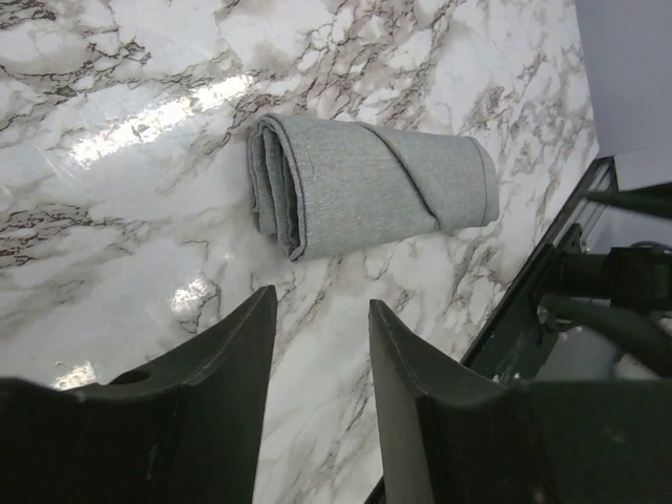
Prompt: From the jaws, how far left or right is the narrow grey cloth case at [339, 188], in cm?
Response: 0.7 centimetres to the right

Prompt: Would moving the gripper 5 centimetres in its pointing direction leave it still before the narrow grey cloth case?
A) Yes
B) No
Response: A

